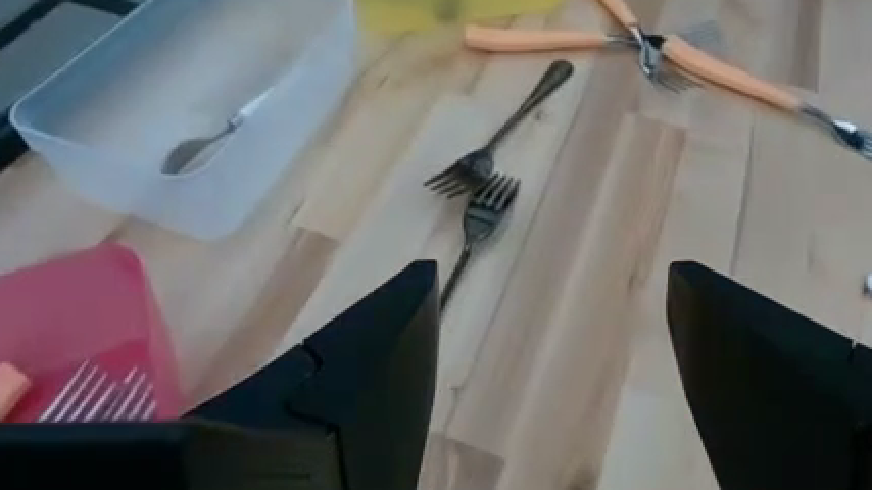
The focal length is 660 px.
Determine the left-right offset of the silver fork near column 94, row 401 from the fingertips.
20.4 cm left
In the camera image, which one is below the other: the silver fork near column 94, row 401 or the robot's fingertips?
the silver fork near column 94, row 401
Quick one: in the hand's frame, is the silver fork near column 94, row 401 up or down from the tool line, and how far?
15.6 cm down
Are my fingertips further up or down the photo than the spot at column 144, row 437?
up
